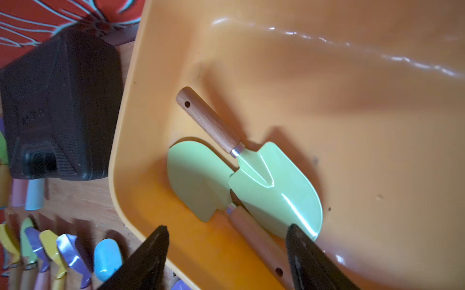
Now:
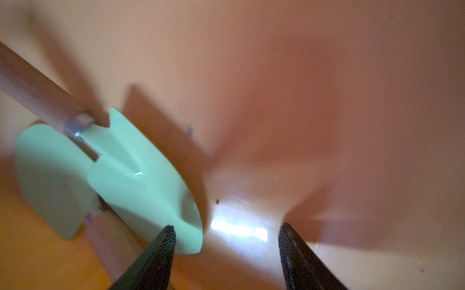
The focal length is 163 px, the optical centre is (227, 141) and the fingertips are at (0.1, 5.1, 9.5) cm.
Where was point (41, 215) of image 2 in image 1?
[184, 202]
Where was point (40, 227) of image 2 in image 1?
[184, 210]
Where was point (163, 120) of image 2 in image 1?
[296, 152]
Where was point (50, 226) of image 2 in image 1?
[191, 210]
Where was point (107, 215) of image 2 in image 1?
[240, 208]
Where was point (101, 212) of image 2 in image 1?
[237, 206]
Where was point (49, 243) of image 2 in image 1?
[191, 223]
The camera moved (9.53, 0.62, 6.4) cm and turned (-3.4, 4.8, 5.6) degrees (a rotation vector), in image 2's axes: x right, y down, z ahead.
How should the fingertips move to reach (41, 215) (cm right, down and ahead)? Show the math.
Same point in image 1: (184, 202)
Lens distortion: small
With the camera's turn undone = (184, 202) rotated by (3.4, -4.8, -5.6) degrees = (176, 197)
Parallax in x = 176 - 41 = 135 px
Pixels from centre = 176 - 227 = -51 px
Depth = (focal length · move right - pixels from centre · move ahead) / parallax = (163 · 9.53 - (-51) · 6.4) / 135 = (1553.39 - (-326.4)) / 135 = 1879.79 / 135 = 13.9 cm
Right of the camera ≈ -15.9 cm
Down from the camera ≈ 5.9 cm
Offset = (right, down, depth) - fingertips = (-15.9, 5.9, 13.9) - (0.1, 5.1, 9.5) = (-16.0, 0.8, 4.4) cm
Between the fingers? no
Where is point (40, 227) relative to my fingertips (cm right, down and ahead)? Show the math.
Same point in image 1: (184, 210)
Lens distortion: small
With the camera's turn undone = (184, 210) rotated by (3.4, -4.8, -5.6) degrees = (177, 205)
Parallax in x = 177 - 40 = 137 px
Pixels from centre = 177 - 227 = -50 px
Depth = (focal length · move right - pixels from centre · move ahead) / parallax = (163 · 9.53 - (-50) · 6.4) / 137 = (1553.39 - (-320)) / 137 = 1873.39 / 137 = 13.7 cm
Right of the camera ≈ -15.7 cm
Down from the camera ≈ 6.7 cm
Offset = (right, down, depth) - fingertips = (-15.7, 6.7, 13.7) - (0.1, 5.1, 9.5) = (-15.8, 1.6, 4.2) cm
Between the fingers? no
